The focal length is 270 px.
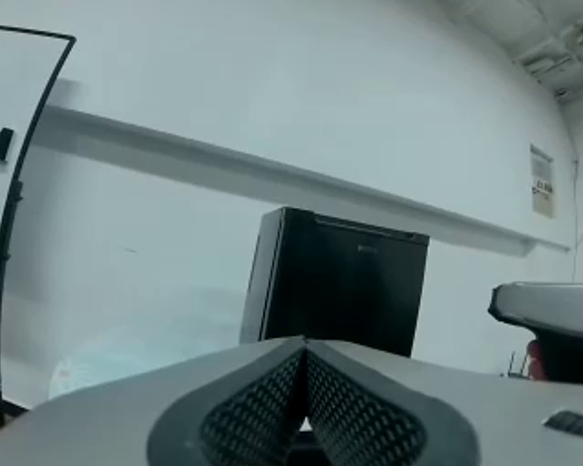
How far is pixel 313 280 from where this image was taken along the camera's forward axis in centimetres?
61.1

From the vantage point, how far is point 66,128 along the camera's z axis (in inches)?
38.83

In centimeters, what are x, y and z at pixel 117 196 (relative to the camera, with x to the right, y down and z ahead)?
(-74.1, -14.0, 106.4)

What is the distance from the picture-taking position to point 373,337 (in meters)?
0.651

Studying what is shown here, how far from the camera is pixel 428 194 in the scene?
4.318 ft

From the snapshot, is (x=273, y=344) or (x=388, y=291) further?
(x=388, y=291)

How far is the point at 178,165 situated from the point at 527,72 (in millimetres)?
2884

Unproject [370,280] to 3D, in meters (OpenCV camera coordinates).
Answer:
(0.187, 0.116, 0.644)

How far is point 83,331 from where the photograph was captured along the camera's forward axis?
3.334ft

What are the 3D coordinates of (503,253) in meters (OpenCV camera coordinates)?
(1.508, 0.182, 1.670)

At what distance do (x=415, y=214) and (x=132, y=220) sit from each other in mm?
1415

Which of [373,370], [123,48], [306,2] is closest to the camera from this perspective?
[373,370]

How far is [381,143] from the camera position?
123.7 centimetres

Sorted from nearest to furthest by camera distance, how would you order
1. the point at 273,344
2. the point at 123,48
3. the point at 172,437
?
1. the point at 172,437
2. the point at 273,344
3. the point at 123,48

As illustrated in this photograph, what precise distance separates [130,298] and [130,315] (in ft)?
0.230

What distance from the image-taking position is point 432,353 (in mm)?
1488

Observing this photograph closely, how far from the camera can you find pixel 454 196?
136.9 cm

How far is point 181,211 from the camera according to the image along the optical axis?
1.133 meters

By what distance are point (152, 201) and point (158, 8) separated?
89.3 cm

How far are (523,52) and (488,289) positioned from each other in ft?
6.466

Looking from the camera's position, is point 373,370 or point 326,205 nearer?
point 373,370

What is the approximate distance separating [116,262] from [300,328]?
884 mm

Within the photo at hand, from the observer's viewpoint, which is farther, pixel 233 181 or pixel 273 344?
pixel 233 181
